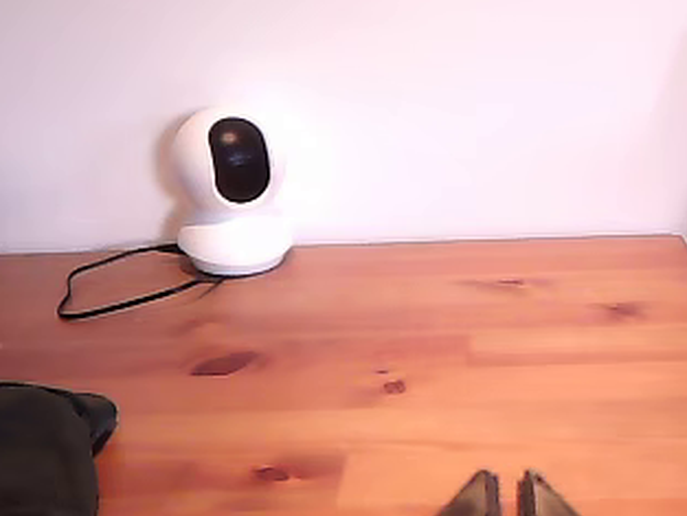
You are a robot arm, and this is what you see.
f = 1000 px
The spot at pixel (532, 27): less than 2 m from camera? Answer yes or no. Yes
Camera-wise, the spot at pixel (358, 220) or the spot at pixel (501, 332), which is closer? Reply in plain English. I'd say the spot at pixel (501, 332).
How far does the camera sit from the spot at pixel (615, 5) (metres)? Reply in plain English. I'd estimate 0.728 m.
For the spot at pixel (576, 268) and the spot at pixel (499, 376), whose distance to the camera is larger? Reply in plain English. Probably the spot at pixel (576, 268).
